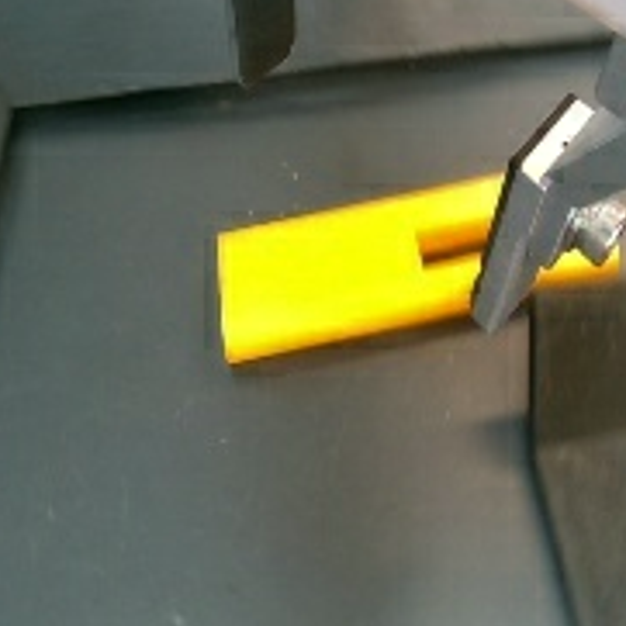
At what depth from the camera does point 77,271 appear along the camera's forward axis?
0.225m

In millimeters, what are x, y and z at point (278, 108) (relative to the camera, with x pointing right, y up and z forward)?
(-17, 74, 258)

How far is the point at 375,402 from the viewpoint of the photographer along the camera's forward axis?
7.68 inches

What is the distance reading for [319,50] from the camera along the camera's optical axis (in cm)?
25.1

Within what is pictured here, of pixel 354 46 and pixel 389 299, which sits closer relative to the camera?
pixel 389 299

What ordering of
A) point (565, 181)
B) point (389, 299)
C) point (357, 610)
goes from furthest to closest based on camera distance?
1. point (389, 299)
2. point (357, 610)
3. point (565, 181)

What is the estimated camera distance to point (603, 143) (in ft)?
0.310

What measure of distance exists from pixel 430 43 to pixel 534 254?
0.533 feet

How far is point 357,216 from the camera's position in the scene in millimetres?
209

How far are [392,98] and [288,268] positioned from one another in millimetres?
98

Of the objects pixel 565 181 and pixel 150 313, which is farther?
pixel 150 313

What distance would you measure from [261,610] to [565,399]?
0.109 metres

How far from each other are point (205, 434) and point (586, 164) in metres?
0.141

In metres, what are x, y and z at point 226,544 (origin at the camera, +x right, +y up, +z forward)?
(-0.028, -0.056, 0.179)

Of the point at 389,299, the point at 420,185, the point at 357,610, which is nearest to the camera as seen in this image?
the point at 357,610

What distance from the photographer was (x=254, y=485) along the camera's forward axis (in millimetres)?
186

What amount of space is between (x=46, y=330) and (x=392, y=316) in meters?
0.134

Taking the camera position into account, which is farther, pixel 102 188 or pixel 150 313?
pixel 102 188

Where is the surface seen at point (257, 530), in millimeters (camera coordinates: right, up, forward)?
(-18, -53, 180)

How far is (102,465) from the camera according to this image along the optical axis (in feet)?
0.628

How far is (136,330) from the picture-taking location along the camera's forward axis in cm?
21.3

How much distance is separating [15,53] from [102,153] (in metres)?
0.053

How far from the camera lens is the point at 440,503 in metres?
0.180
